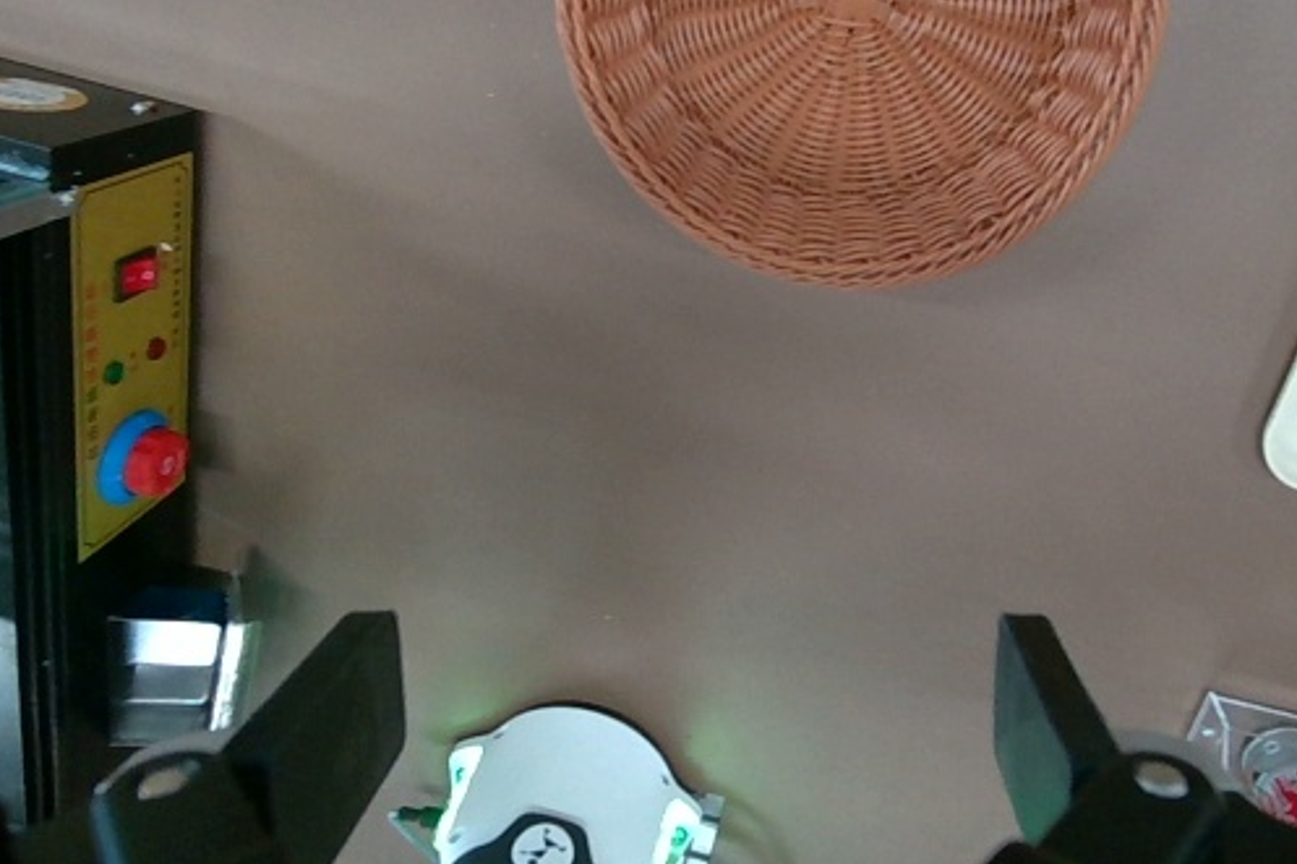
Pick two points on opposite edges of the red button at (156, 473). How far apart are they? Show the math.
True size ≈ 4.0 cm
Opposite edges: (156, 429), (156, 497)
Size in the image = 497 − 429 = 68 px
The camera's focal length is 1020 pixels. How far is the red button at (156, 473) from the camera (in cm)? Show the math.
Depth = focal length × true size ÷ size in the image = 1020 × 4.0 ÷ 68 = 60.0 cm
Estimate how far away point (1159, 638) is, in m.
0.651
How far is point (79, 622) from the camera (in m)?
0.589
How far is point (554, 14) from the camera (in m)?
0.552
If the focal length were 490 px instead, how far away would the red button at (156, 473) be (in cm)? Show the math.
Depth = focal length × true size ÷ size in the image = 490 × 4.0 ÷ 68 = 28.8 cm
